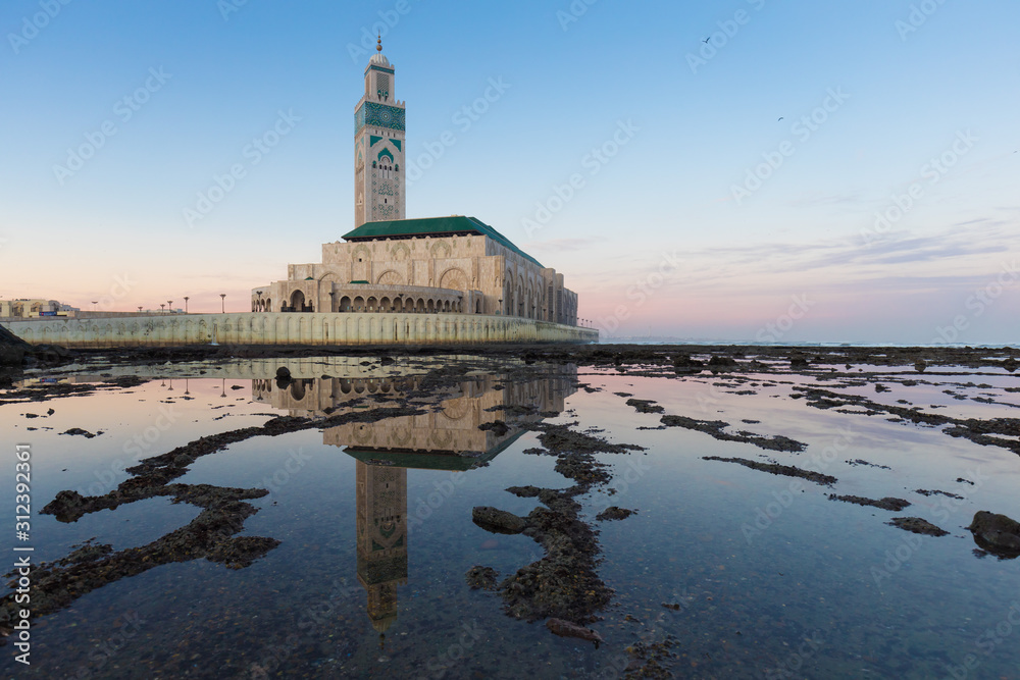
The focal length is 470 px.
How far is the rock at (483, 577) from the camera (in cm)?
355.3
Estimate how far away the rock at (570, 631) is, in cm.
290.6
